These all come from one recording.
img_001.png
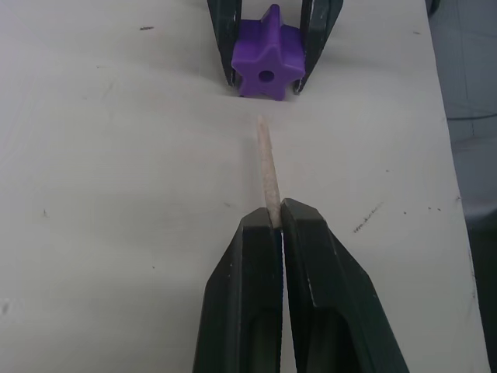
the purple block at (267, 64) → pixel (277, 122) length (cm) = 2.6
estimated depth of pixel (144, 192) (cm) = 12.1
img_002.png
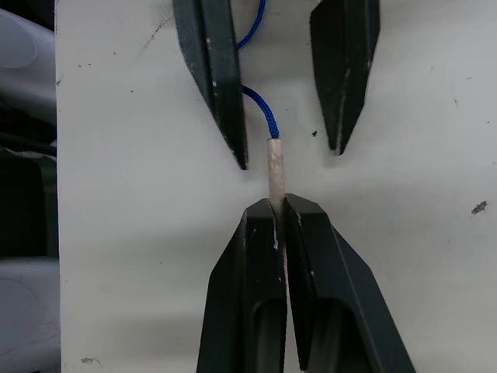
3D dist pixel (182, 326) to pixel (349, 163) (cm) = 8.7
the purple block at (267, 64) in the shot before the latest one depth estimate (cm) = 12.9
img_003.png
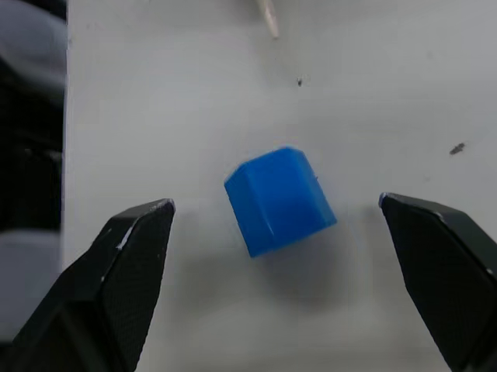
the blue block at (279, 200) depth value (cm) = 9.6
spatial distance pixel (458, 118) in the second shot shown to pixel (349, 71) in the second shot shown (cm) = 6.6
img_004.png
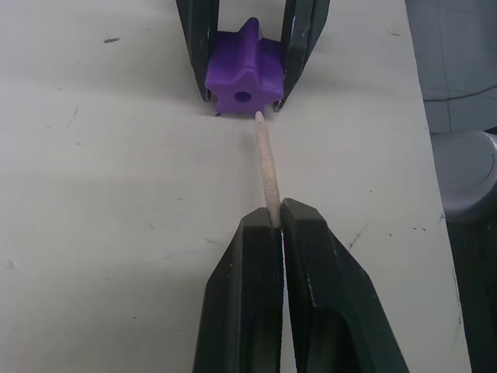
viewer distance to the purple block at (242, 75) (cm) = 11.6
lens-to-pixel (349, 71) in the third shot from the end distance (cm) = 8.9
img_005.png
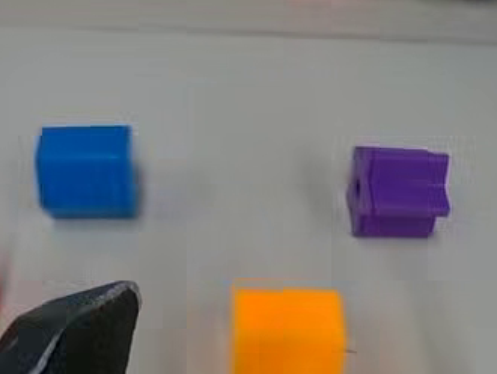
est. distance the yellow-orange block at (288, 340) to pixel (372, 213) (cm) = 7.5
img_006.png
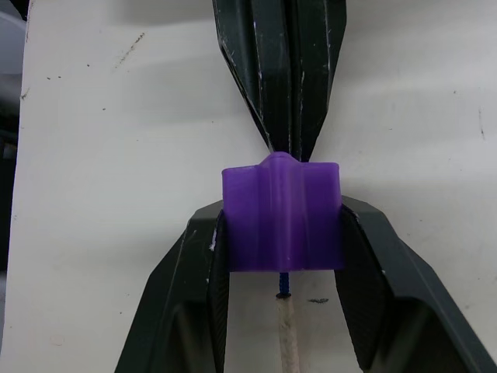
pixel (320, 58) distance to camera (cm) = 8.1
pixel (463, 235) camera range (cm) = 9.7
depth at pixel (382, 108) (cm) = 10.7
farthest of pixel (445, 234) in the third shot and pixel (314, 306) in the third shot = pixel (314, 306) in the third shot
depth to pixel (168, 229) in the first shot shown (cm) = 11.5
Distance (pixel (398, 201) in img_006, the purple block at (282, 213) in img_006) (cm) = 4.8
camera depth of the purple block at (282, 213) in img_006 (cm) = 7.5
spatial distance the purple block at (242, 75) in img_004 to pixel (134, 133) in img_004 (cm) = 5.3
